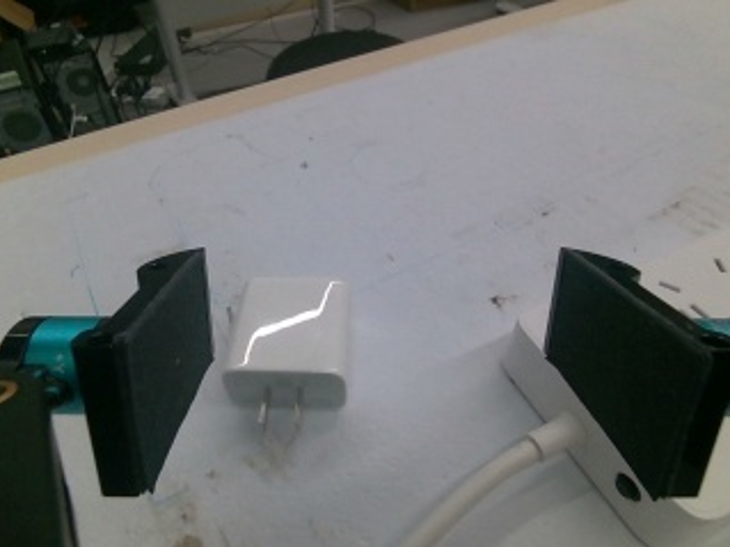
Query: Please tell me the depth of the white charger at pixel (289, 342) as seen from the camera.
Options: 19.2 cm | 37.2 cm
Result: 19.2 cm
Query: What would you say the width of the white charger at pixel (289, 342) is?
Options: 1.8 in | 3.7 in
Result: 1.8 in
